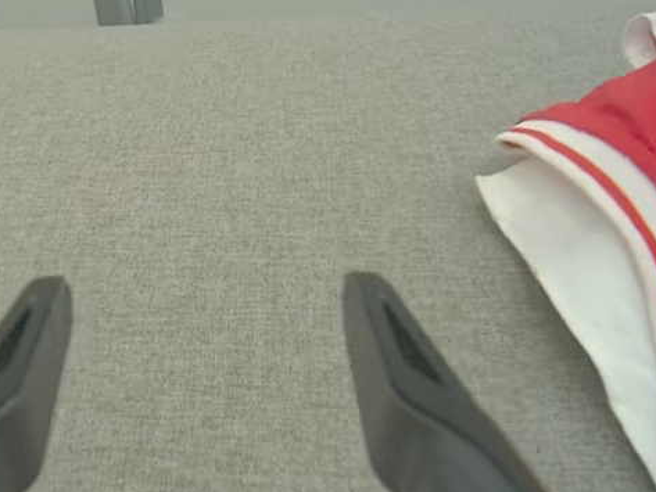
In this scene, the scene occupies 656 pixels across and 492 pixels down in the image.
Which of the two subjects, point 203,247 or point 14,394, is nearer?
point 14,394

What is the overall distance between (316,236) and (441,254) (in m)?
0.04

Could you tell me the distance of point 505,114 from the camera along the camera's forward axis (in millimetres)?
304

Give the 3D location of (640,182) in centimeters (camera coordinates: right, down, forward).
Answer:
(8.2, -1.7, 20.4)

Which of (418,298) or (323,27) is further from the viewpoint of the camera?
(323,27)

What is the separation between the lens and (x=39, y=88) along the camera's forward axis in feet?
1.05

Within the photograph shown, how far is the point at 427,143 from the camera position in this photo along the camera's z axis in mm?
284

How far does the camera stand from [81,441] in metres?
0.17

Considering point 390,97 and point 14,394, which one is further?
point 390,97

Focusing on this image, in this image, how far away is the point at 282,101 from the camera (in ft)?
1.01

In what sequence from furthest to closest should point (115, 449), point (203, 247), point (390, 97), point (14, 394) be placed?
point (390, 97), point (203, 247), point (115, 449), point (14, 394)

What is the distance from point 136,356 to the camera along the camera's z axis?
19.5cm

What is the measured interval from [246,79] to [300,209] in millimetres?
108

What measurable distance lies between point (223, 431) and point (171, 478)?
0.061 feet

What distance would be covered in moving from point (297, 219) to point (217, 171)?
43mm

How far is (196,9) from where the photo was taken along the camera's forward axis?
0.71 metres

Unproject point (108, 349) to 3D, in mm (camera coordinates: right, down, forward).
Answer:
(-64, 31, 196)

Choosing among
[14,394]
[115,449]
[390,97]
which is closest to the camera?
[14,394]

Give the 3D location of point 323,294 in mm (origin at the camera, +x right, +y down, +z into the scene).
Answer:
(-2, 15, 217)

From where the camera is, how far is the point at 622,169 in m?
0.21

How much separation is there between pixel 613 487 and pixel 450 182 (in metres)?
0.12

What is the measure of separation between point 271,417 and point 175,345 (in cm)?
3.7

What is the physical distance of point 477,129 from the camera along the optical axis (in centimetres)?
29.4
